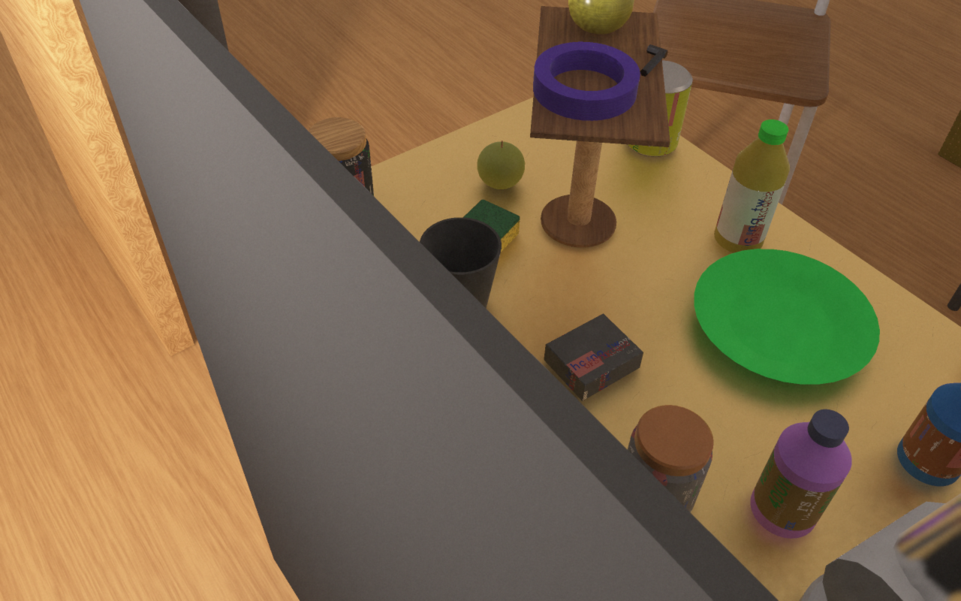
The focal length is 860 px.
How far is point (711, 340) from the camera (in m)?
0.929
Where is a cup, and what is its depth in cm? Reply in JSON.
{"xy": [466, 252], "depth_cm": 98.1}
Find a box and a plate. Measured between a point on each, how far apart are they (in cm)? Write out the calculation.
Box: at (592, 356), depth: about 90.5 cm
Plate: at (787, 316), depth: about 98.1 cm
Gap across the image: about 23.6 cm
Depth gap = 98.1 - 90.5 = 7.6 cm
Total distance = sqrt(gap across the image^2 + depth gap^2) = sqrt(23.6^2 + 7.6^2) = 24.8 cm
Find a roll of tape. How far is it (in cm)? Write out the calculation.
Pixel: (582, 100)
Edge pixels: (534, 74), (637, 87)
Size in pixels = sqrt((637 - 534)^2 + (87 - 74)^2) = 104 px
Actual size: about 10.4 cm
Distance from the camera = focal length * actual size / size in pixels = 860 * 10.4 / 104 = 86.0 cm
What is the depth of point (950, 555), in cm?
55.0
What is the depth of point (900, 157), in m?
2.547
